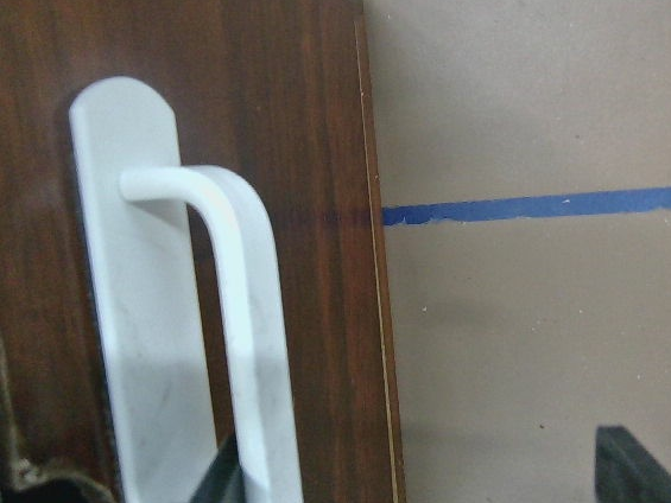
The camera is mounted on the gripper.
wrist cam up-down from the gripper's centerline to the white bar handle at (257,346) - up by 3.9 centimeters
